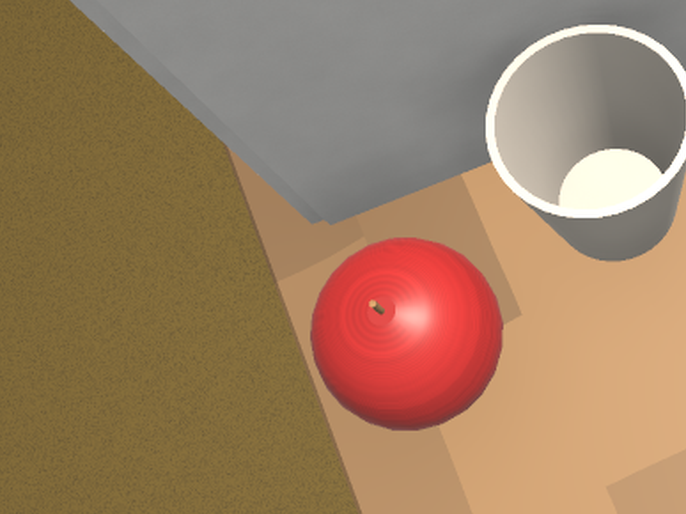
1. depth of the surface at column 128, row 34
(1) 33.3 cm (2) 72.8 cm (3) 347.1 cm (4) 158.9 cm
1
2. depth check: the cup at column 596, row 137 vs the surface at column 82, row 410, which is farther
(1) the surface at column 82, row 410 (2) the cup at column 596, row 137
1
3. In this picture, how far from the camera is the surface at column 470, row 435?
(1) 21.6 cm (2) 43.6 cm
2
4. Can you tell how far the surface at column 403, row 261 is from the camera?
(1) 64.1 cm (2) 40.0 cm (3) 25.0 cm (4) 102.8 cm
2
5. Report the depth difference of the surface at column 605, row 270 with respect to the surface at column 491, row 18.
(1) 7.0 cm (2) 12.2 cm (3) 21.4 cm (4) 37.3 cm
1
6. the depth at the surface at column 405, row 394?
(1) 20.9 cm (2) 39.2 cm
2
